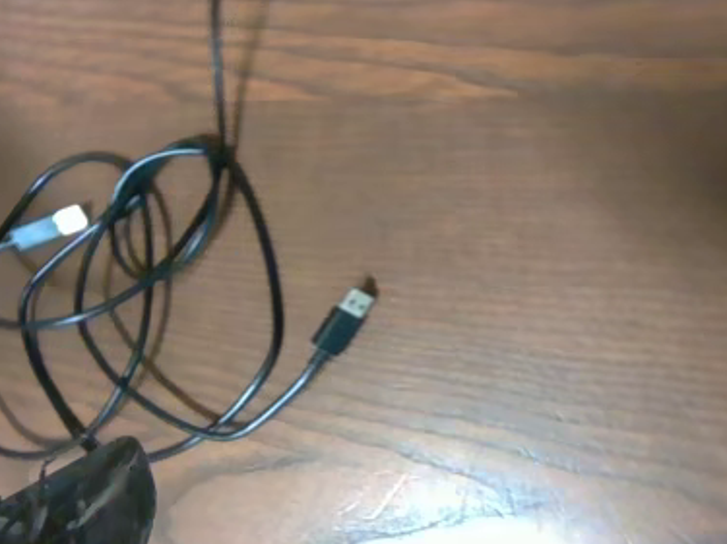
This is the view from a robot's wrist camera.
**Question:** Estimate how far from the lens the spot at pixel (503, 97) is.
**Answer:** 0.293 m

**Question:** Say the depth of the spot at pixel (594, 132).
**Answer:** 0.272 m

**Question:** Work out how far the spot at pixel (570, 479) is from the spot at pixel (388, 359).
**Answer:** 0.097 m

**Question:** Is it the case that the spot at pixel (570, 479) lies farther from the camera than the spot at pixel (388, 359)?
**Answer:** no

